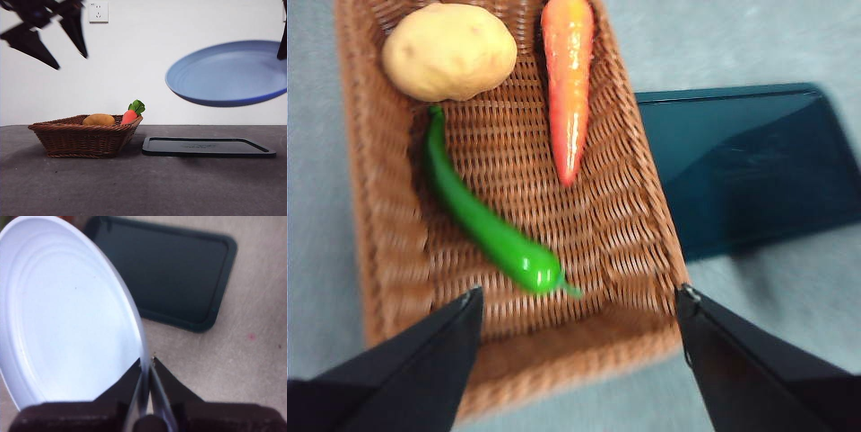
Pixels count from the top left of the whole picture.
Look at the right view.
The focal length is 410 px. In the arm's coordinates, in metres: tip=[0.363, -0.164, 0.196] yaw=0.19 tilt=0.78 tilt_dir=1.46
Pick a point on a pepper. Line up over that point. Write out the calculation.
Pepper: pixel (486, 226)
Where the gripper would land: (517, 341)
Offset right in the image ≈ -0.027 m
Offset up in the image ≈ 0.072 m
Image right, in the arm's axes = (cos(yaw), sin(yaw)) = (cos(0.19), sin(0.19)) = (0.982, 0.189)
Image up, in the arm's axes = (-sin(yaw), cos(yaw)) = (-0.189, 0.982)
Move = offset right × image right + offset up × image up = -0.027 × (0.982, 0.189) + 0.072 × (-0.189, 0.982) = (-0.040, 0.066) m
New position = tip + move = (0.363, -0.164) + (-0.040, 0.066) = (0.323, -0.098) m
Length of the move = √((-0.040)² + 0.066²) = 0.077 m
Lined up to begin with (within 0.02 m)? 0.077 ≥ 0.02, so no
